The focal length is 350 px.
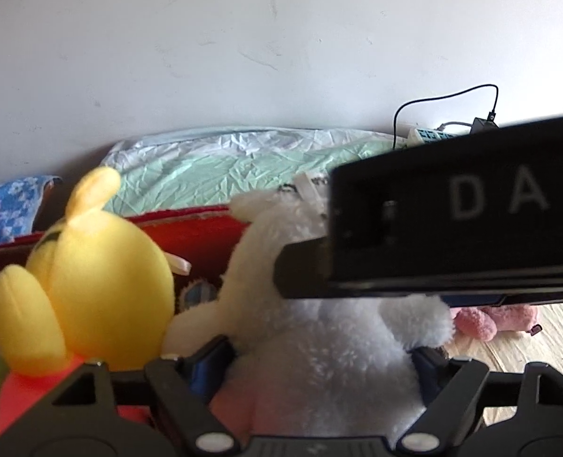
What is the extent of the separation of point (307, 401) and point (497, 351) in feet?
0.885

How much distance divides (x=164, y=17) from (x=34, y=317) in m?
0.493

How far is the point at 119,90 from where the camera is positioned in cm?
50.0

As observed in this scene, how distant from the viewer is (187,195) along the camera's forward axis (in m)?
0.434

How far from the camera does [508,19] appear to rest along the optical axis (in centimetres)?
45.9

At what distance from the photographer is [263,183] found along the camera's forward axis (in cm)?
46.1

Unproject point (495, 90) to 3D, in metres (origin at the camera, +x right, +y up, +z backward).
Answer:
(0.407, 0.282, -0.557)

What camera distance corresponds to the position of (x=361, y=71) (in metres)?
0.531

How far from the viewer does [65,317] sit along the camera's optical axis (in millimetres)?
122

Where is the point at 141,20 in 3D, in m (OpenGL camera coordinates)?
(-0.220, 0.318, -0.437)

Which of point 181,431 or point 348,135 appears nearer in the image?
point 181,431

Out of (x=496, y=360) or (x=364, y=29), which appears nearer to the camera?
(x=496, y=360)

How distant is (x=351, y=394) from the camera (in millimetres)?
97

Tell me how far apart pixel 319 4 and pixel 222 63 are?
0.174m

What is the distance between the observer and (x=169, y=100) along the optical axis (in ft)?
1.726

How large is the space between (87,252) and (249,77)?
0.459 meters

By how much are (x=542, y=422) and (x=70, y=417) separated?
4.11 inches

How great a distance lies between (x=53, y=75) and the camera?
456 mm

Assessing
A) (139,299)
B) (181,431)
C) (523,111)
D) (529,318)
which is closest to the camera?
(181,431)

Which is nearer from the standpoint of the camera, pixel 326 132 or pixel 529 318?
pixel 529 318

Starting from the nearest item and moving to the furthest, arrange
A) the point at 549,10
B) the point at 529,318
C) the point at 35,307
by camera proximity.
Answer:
the point at 35,307, the point at 529,318, the point at 549,10

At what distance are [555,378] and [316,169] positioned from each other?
1.472ft

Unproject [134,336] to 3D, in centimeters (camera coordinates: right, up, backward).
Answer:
(-6.7, -4.7, -14.2)
